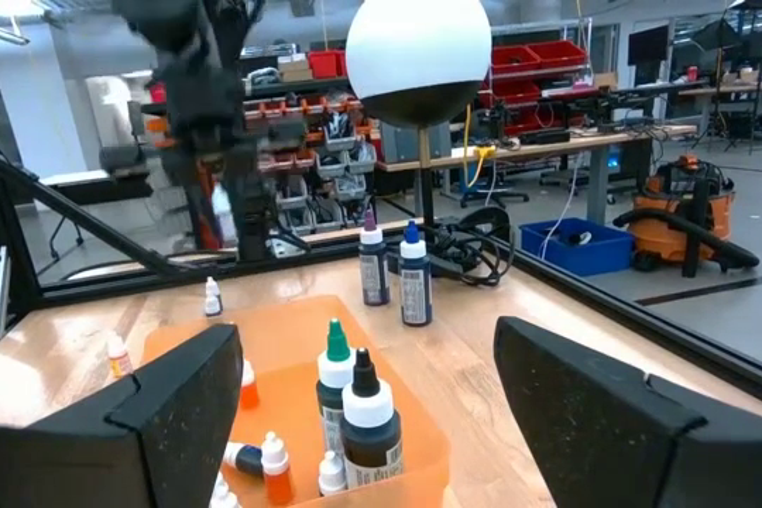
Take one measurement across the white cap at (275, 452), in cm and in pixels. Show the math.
True span ≈ 2.5 cm
Edge pixels: (275, 433), (275, 474)
Apparent span = 474 - 433 = 41 px
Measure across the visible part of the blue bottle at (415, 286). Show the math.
True span ≈ 11.5 cm
Edge pixels: (413, 222), (417, 325)
Apparent span = √((417 - 413)² + (325 - 222)²) = 103 px
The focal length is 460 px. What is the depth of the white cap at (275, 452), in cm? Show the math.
Distance from the camera = focal length × true span / apparent span = 460 × 2.5 / 41 = 28.0 cm
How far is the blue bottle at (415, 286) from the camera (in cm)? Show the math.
Distance from the camera = focal length × true span / apparent span = 460 × 11.5 / 103 = 51.4 cm
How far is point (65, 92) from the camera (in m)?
4.42
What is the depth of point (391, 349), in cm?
47.8
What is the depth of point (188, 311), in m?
0.63
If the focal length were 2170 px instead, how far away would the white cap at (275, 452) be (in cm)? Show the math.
Distance from the camera = focal length × true span / apparent span = 2170 × 2.5 / 41 = 132.3 cm
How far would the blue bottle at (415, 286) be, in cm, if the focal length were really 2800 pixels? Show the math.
Distance from the camera = focal length × true span / apparent span = 2800 × 11.5 / 103 = 312.6 cm
